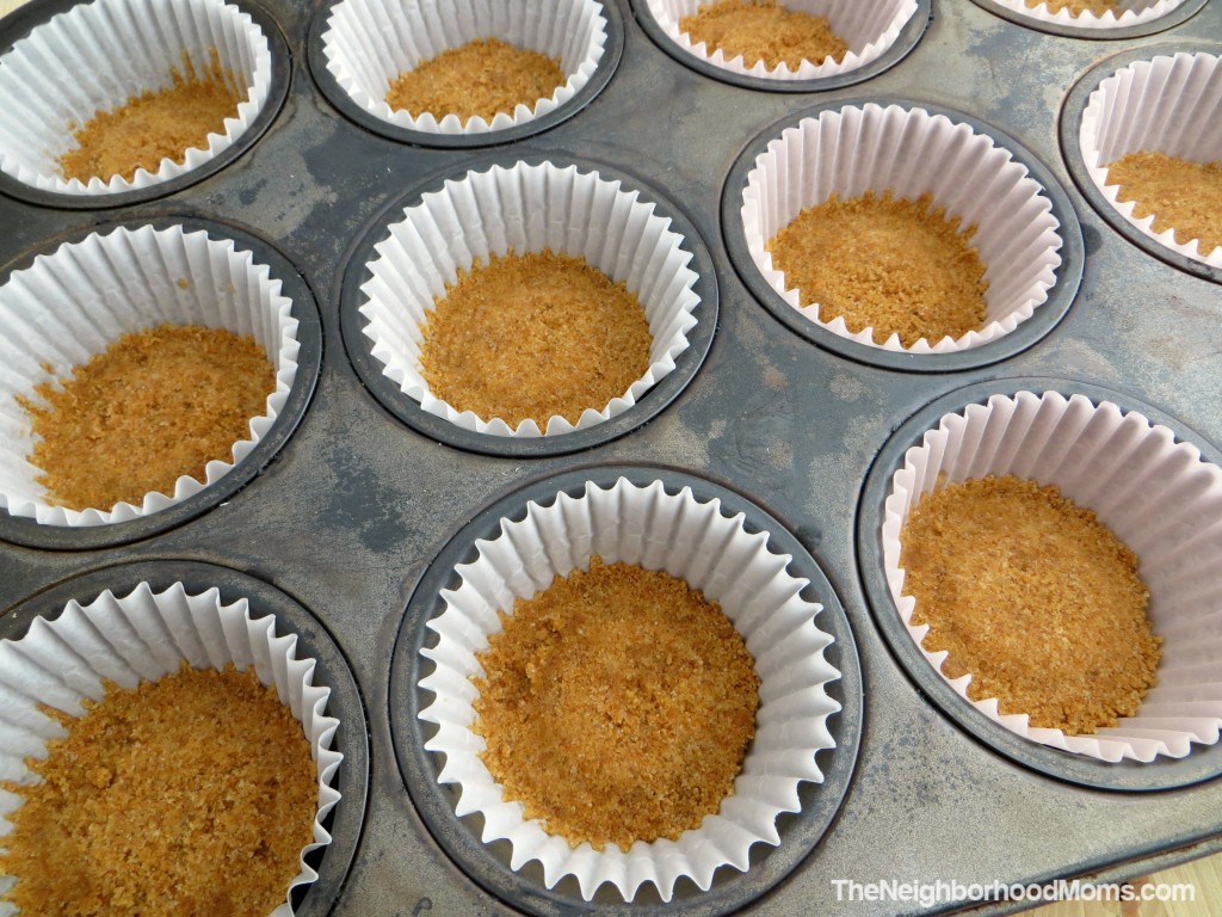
the brown crumb mixture at (617, 705) width (real) - 5 centimeters
width of the white paper cupcake liner at (703, 570) - 7 centimeters
the brown crumb mixture at (617, 705) depth value - 17 centimeters
